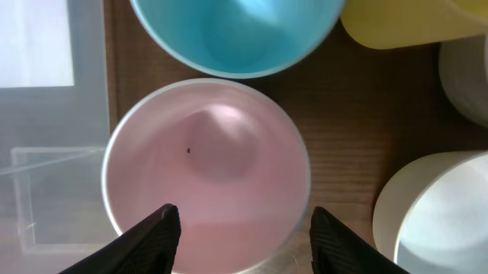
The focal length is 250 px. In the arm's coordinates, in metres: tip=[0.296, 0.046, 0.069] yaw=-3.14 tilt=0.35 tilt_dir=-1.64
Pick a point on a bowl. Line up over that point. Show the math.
Bowl: at (206, 154)
Going straight down, the gripper lands at: (239, 179)
Gap right in the picture ≈ -0.023 m
Gap up in the picture ≈ 0.016 m
Picture right, in the arm's axes = (cos(yaw), sin(yaw)) = (cos(-3.14), sin(-3.14)) = (-1.000, -0.002)
Picture up, in the arm's axes = (-sin(yaw), cos(yaw)) = (0.002, -1.000)
Move = gap right · picture right + gap up · picture up = -0.023 · (-1.000, -0.002) + 0.016 · (0.002, -1.000) = (0.023, -0.016) m
Target = tip + move = (0.296, 0.046) + (0.023, -0.016) = (0.319, 0.030) m
Length of the move = √(0.023² + (-0.016)²) = 0.028 m
Lined up before the move (within 0.02 m)? 0.028 ≥ 0.02, so no
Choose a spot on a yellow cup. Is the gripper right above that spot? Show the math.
Yellow cup: at (389, 23)
Going straight down, the gripper lands at: (239, 179)
Gap right in the picture ≈ 0.068 m
Gap up in the picture ≈ 0.086 m
Picture right, in the arm's axes = (cos(yaw), sin(yaw)) = (cos(-3.14), sin(-3.14)) = (-1.000, -0.002)
Picture up, in the arm's axes = (-sin(yaw), cos(yaw)) = (0.002, -1.000)
Move = gap right · picture right + gap up · picture up = 0.068 · (-1.000, -0.002) + 0.086 · (0.002, -1.000) = (-0.068, -0.086) m
Target = tip + move = (0.296, 0.046) + (-0.068, -0.086) = (0.228, -0.040) m
Length of the move = √((-0.068)² + (-0.086)²) = 0.110 m
Lined up (within 0.02 m)? 0.110 ≥ 0.02, so no
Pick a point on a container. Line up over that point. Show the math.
Container: at (429, 216)
Going straight down, the gripper lands at: (239, 179)
Gap right in the picture ≈ 0.140 m
Gap up in the picture ≈ -0.029 m
Picture right, in the arm's axes = (cos(yaw), sin(yaw)) = (cos(-3.14), sin(-3.14)) = (-1.000, -0.002)
Picture up, in the arm's axes = (-sin(yaw), cos(yaw)) = (0.002, -1.000)
Move = gap right · picture right + gap up · picture up = 0.140 · (-1.000, -0.002) + (-0.029) · (0.002, -1.000) = (-0.140, 0.029) m
Target = tip + move = (0.296, 0.046) + (-0.140, 0.029) = (0.156, 0.075) m
Length of the move = √((-0.140)² + 0.029²) = 0.143 m
Lined up before the move (within 0.02 m)? 0.143 ≥ 0.02, so no
